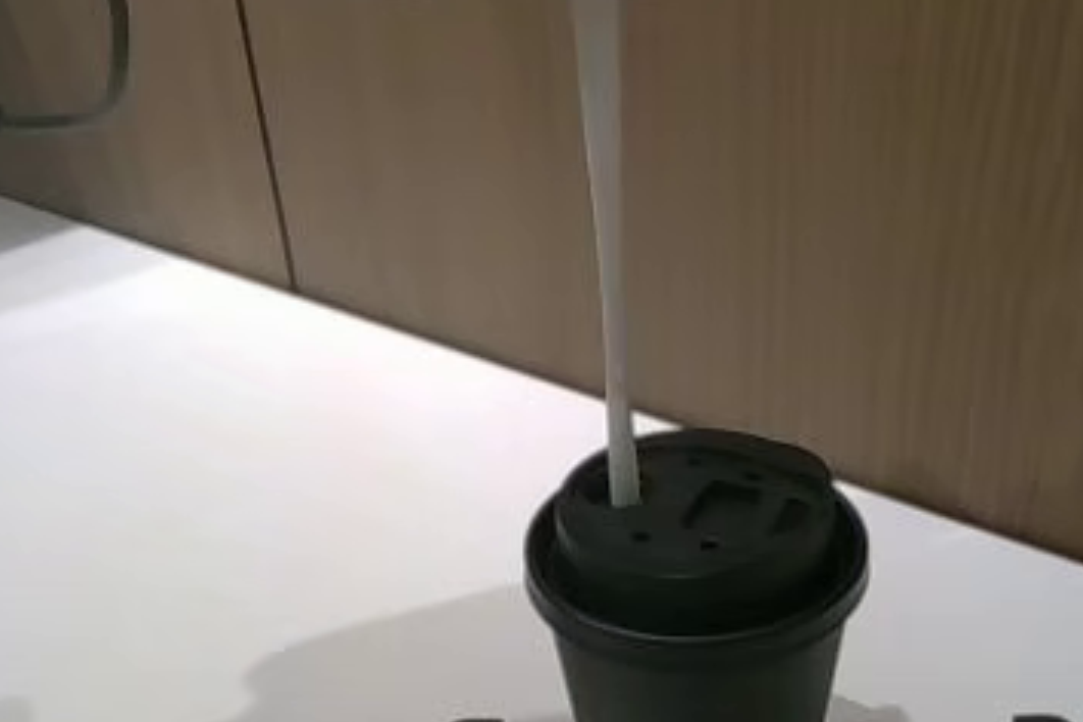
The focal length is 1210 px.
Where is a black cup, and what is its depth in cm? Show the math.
Position in the image: (699, 604)
Edges: (571, 688), (864, 592)
Apparent span = √((864 - 571)² + (688 - 592)²) = 308 px
Real span ≈ 7.9 cm
Depth = focal length · real span / apparent span = 1210 · 7.9 / 308 = 31.0 cm
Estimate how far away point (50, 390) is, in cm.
60.5
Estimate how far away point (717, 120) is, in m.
0.476
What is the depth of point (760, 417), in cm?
53.4
